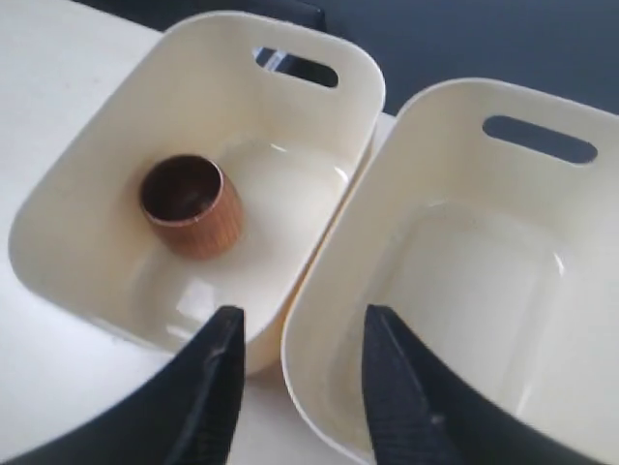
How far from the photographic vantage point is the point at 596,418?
0.28m

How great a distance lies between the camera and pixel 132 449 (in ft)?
0.20

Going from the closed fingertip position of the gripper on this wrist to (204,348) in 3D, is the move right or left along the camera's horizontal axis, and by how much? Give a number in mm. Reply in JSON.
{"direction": "left", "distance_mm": 20}

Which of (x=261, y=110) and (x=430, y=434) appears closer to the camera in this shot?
(x=430, y=434)

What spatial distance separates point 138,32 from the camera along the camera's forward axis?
21.66 inches

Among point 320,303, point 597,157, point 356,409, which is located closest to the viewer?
point 320,303

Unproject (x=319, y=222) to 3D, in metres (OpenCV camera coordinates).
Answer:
(0.010, 0.009, 0.422)

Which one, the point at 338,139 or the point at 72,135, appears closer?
the point at 338,139

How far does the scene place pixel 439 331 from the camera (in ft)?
1.23

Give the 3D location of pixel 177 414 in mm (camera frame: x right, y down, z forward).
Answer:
(-19, 30, 71)

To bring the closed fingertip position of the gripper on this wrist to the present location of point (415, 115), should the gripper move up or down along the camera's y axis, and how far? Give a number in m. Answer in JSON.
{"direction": "up", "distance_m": 0.095}

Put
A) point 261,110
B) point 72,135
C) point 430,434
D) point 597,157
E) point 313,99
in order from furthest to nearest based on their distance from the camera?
point 72,135 > point 261,110 > point 313,99 > point 597,157 > point 430,434

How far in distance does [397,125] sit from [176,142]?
0.20 m

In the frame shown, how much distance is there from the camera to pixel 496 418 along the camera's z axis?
0.236 feet

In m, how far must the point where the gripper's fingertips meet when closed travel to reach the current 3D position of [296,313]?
0.13

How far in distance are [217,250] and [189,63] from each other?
0.490ft

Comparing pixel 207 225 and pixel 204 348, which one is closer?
pixel 204 348

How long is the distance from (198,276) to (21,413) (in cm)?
16.6

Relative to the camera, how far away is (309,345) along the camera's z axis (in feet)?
0.91

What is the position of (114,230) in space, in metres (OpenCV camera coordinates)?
(-0.146, 0.013, 0.362)

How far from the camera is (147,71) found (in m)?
0.34

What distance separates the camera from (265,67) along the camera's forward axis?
40.0 cm

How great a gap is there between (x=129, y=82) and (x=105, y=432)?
0.31 metres

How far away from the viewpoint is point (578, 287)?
0.37 meters

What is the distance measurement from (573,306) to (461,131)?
6.25 inches

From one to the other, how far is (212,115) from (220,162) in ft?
0.16

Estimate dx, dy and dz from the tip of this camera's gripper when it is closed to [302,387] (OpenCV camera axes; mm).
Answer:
(-2, 60, 133)
